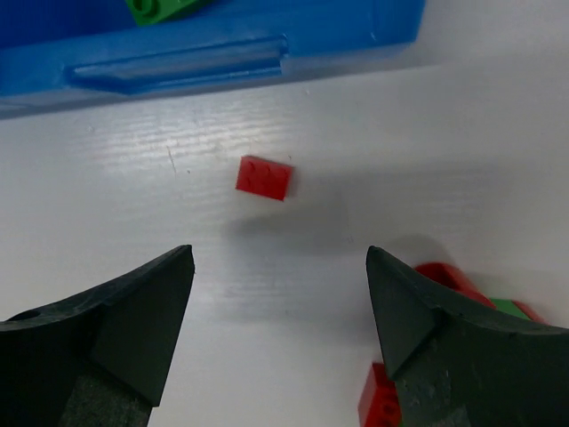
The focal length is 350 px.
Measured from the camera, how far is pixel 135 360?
0.097 metres

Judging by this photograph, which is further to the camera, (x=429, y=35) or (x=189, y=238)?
(x=189, y=238)

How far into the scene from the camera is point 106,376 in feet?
0.268

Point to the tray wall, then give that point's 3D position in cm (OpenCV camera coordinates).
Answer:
(178, 62), at (-3.8, -5.0, 11.6)

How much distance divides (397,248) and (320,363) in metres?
0.077

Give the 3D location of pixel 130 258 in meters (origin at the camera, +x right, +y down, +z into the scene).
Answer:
(-0.087, 0.025, 0.187)

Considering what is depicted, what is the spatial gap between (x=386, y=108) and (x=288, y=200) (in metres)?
0.062

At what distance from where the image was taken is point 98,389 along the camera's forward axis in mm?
79

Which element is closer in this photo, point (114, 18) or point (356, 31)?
point (356, 31)

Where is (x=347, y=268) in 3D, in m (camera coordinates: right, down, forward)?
(0.028, 0.029, 0.178)

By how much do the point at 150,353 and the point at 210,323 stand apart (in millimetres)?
87

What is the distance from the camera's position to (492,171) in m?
0.161

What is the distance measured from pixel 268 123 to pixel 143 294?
97 millimetres

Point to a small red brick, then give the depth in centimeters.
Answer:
(264, 177), 16.5 centimeters

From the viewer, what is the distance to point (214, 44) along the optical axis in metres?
0.107

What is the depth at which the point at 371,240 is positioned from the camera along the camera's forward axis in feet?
0.569

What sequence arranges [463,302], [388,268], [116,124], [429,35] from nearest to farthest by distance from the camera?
1. [463,302]
2. [388,268]
3. [429,35]
4. [116,124]

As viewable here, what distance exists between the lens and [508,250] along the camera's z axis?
0.168 meters

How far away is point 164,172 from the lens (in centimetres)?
17.4
